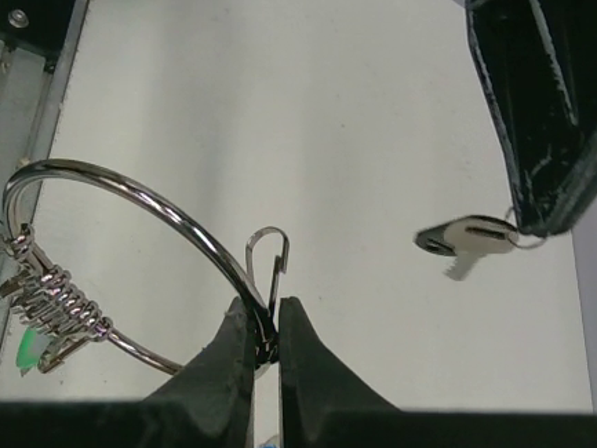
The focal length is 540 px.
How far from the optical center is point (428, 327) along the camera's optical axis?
56.6 cm

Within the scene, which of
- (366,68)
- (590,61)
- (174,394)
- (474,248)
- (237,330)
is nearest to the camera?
(174,394)

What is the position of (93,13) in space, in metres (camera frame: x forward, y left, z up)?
(0.447, 0.172, 0.177)

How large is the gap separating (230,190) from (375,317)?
0.622ft

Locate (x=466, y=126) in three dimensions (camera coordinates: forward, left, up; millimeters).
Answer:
(719, -220, 128)

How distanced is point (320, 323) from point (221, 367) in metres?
0.402

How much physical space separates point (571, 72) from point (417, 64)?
1.809 feet

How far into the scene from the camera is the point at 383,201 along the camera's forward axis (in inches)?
22.98

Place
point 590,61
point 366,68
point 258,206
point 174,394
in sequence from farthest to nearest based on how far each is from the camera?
point 366,68, point 258,206, point 590,61, point 174,394

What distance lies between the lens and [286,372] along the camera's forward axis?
92 millimetres

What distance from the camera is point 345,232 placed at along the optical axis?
53.7 centimetres

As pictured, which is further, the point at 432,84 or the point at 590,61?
the point at 432,84

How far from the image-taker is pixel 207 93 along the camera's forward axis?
491mm

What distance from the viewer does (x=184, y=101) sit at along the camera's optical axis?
473 millimetres

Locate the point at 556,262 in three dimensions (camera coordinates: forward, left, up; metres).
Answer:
(0.750, -0.355, -0.054)

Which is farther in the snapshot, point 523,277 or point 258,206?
point 523,277

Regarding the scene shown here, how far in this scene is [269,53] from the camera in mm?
551

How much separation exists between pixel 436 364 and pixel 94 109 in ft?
1.344

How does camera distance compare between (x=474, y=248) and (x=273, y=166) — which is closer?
(x=474, y=248)

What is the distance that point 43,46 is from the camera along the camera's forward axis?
40.9 cm

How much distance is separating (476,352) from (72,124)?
0.472 meters

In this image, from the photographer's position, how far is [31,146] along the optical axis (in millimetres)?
386

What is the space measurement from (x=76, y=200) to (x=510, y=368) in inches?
20.05
